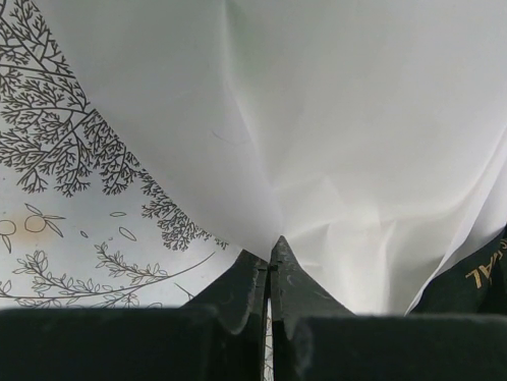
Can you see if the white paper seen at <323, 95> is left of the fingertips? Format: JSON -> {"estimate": false}
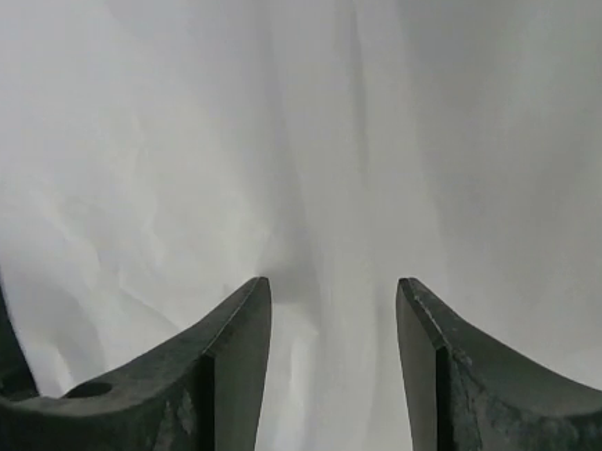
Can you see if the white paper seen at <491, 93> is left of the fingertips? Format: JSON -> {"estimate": false}
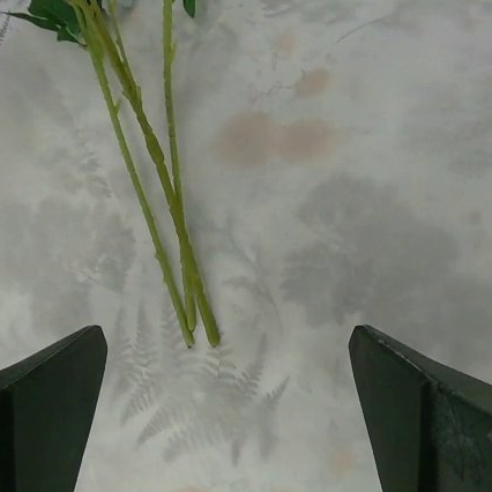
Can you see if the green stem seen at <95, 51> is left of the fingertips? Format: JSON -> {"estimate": true}
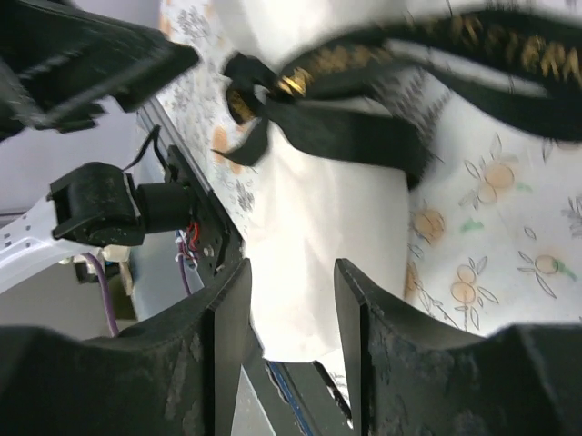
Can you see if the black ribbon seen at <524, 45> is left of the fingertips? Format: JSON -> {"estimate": false}
